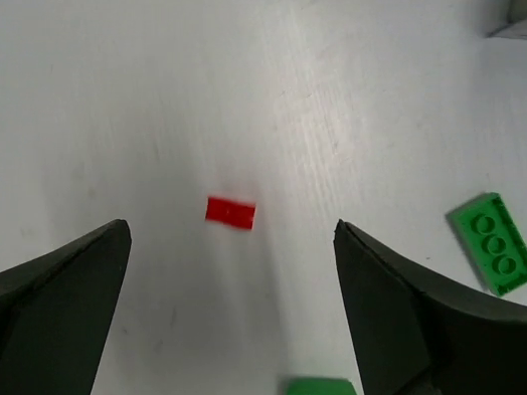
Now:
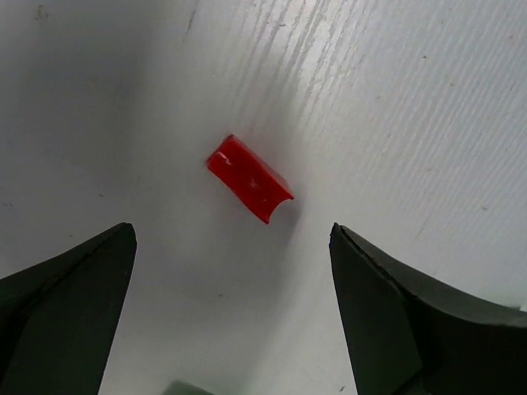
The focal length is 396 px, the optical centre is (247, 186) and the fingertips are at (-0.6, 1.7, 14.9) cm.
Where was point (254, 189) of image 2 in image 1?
[229, 213]
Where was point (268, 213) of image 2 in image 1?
[249, 224]
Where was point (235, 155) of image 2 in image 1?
[215, 203]
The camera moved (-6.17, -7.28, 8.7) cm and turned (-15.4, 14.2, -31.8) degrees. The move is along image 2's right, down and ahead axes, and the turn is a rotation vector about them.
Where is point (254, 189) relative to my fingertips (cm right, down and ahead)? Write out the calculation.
Same point in image 1: (229, 213)
Lens distortion: small
Without the rotation = (229, 213) rotated by (15.4, -14.2, 31.8) degrees = (148, 66)
Shift in y = 66 - 189 = -123 px
Pixels from centre = 66 - 186 = -120 px
Depth = (focal length * move down - pixels from centre * move ahead) / shift = (396 * (-7.28) - (-120) * 8.7) / (-123) = (-2882.88 - (-1044)) / (-123) = -1838.88 / (-123) = 15.0 cm
Right of the camera = (x - centre x) * depth / focal length = (254 - 247) * 15.0 / 396 = 0.3 cm
Down from the camera = (y - centre y) * depth / focal length = (189 - 186) * 15.0 / 396 = 0.1 cm
Offset = (right, down, depth) - fingertips = (0.3, 0.1, 15.0) - (-0.6, 1.7, 14.9) = (0.9, -1.6, 0.1) cm
Between the fingers? maybe
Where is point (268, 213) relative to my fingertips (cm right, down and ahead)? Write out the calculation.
Same point in image 1: (249, 224)
Lens distortion: small
Without the rotation = (249, 224) rotated by (15.4, -14.2, 31.8) degrees = (161, 89)
Shift in y = 89 - 213 = -124 px
Pixels from centre = 89 - 186 = -97 px
Depth = (focal length * move down - pixels from centre * move ahead) / shift = (396 * (-7.28) - (-97) * 8.7) / (-124) = (-2882.88 - (-843.9)) / (-124) = -2038.98 / (-124) = 16.4 cm
Right of the camera = (x - centre x) * depth / focal length = (268 - 247) * 16.4 / 396 = 0.9 cm
Down from the camera = (y - centre y) * depth / focal length = (213 - 186) * 16.4 / 396 = 1.1 cm
Offset = (right, down, depth) - fingertips = (0.9, 1.1, 16.4) - (-0.6, 1.7, 14.9) = (1.5, -0.6, 1.5) cm
Between the fingers? maybe
